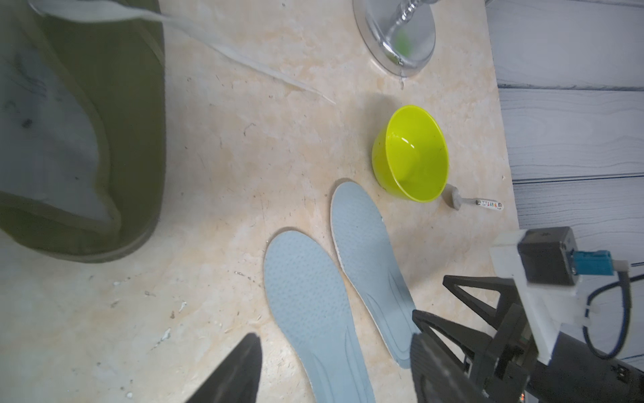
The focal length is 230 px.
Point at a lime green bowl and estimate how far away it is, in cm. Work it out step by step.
Location: (410, 157)
Opposite edges: (401, 198), (422, 109)
Apparent span = √((422 − 401)² + (198 − 109)²) = 91 px
True span ≈ 11.8 cm
Distance = focal length × true span ÷ apparent span = 230 × 11.8 ÷ 91 = 29.8 cm
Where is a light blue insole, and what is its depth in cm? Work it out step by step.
Location: (303, 280)
Opposite edges: (281, 330), (350, 311)
Apparent span = √((350 − 281)² + (330 − 311)²) = 72 px
True span ≈ 8.1 cm
Distance = focal length × true span ÷ apparent span = 230 × 8.1 ÷ 72 = 25.9 cm
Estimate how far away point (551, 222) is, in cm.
50.3
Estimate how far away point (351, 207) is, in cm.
28.0
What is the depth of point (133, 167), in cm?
13.9
